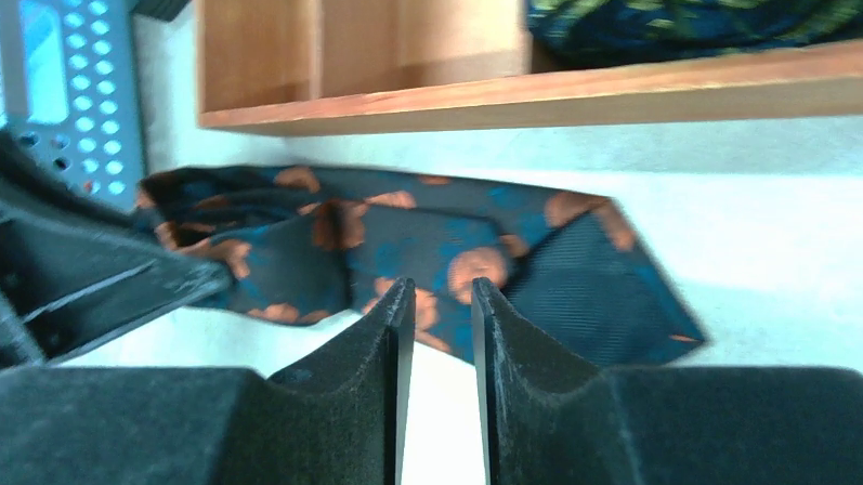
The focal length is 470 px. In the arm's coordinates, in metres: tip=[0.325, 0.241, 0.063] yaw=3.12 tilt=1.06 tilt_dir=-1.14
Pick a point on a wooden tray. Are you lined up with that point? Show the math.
Wooden tray: pixel (341, 51)
Spot straight below the gripper: (512, 278)
Error right in the image ≈ -0.048 m
Error up in the image ≈ 0.087 m
Image right, in the arm's axes = (cos(yaw), sin(yaw)) = (cos(3.12), sin(3.12)) = (-1.000, 0.022)
Image up, in the arm's axes = (-sin(yaw), cos(yaw)) = (-0.022, -1.000)
Move = error right × image right + error up × image up = -0.048 × (-1.000, 0.022) + 0.087 × (-0.022, -1.000) = (0.046, -0.088) m
New position = tip + move = (0.325, 0.241) + (0.046, -0.088) = (0.371, 0.153) m
Length of the move = √(0.046² + (-0.088)²) = 0.099 m
Lined up (within 0.02 m)? 0.099 ≥ 0.02, so no
